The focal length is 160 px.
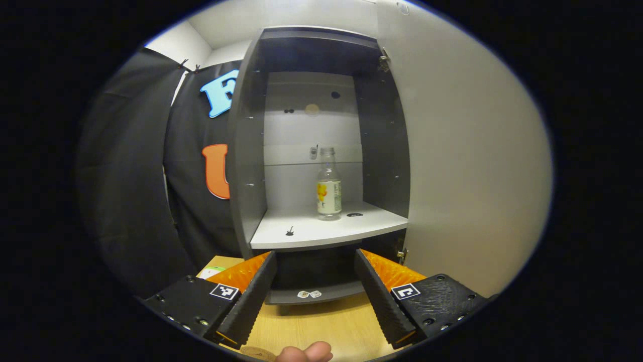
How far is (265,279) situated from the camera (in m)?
0.10

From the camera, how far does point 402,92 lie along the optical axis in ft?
0.92

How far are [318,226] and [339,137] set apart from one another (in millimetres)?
356

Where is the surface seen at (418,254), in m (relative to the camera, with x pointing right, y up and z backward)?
(0.214, -0.179, -0.267)

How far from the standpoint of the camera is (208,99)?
0.58 m

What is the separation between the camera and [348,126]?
0.54 meters

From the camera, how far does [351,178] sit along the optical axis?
556 mm

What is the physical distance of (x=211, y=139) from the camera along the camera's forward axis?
2.002 feet

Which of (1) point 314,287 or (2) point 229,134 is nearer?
(2) point 229,134

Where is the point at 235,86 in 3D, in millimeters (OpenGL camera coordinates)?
(-151, 193, -201)

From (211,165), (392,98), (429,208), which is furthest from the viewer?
(211,165)

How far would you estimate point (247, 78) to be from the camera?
0.729ft

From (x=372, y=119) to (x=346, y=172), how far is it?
22.3 centimetres

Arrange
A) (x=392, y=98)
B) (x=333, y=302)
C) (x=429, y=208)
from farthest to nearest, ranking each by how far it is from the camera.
(x=333, y=302), (x=392, y=98), (x=429, y=208)

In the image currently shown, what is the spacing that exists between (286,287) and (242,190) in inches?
12.27

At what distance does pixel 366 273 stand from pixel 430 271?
25.9 cm

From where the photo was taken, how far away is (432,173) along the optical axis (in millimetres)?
244

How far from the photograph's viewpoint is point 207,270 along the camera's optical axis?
372 millimetres

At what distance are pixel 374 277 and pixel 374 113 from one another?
48.5cm

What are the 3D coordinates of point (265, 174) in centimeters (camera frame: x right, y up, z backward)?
(-18.1, 3.1, -49.5)

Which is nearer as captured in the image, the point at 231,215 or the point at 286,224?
the point at 286,224

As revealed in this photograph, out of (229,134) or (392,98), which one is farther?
(392,98)

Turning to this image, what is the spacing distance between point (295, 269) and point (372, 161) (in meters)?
0.46
